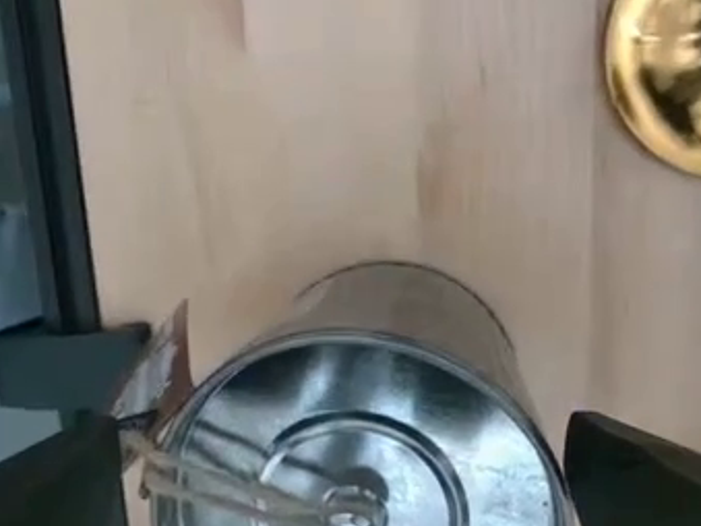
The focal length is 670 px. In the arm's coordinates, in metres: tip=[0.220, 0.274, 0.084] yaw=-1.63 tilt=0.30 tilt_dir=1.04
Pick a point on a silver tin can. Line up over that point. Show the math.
Silver tin can: at (342, 500)
Where the gripper would land: (353, 436)
Error right in the picture ≈ -0.001 m
Error up in the picture ≈ -0.011 m
Picture right, in the arm's axes = (cos(yaw), sin(yaw)) = (cos(-1.63), sin(-1.63)) = (-0.059, -0.998)
Picture up, in the arm's axes = (-sin(yaw), cos(yaw)) = (0.998, -0.059)
Move = error right × picture right + error up × picture up = -0.001 × (-0.059, -0.998) + (-0.011) × (0.998, -0.059) = (-0.011, 0.002) m
Goal = tip + move = (0.220, 0.274) + (-0.011, 0.002) = (0.209, 0.276) m
Distance to move = √((-0.011)² + 0.002²) = 0.011 m
Lined up to begin with (within 0.02 m)? 0.011 < 0.02, so yes
